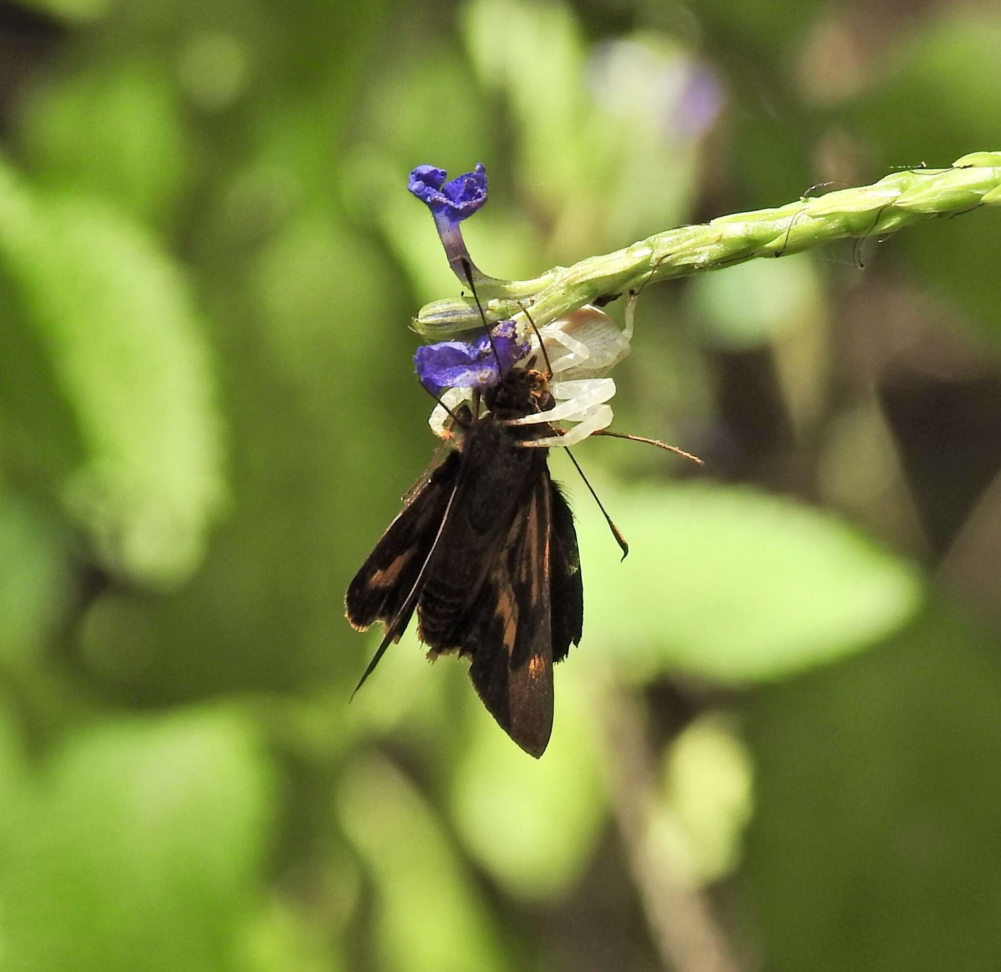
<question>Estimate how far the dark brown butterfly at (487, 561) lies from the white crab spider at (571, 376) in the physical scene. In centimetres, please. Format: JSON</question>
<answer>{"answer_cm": 1.3}</answer>
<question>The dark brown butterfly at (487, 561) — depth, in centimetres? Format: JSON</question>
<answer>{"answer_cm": 10.1}</answer>
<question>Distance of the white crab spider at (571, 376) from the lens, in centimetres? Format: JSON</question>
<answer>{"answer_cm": 10.5}</answer>
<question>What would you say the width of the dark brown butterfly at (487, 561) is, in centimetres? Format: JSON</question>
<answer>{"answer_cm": 1.3}</answer>
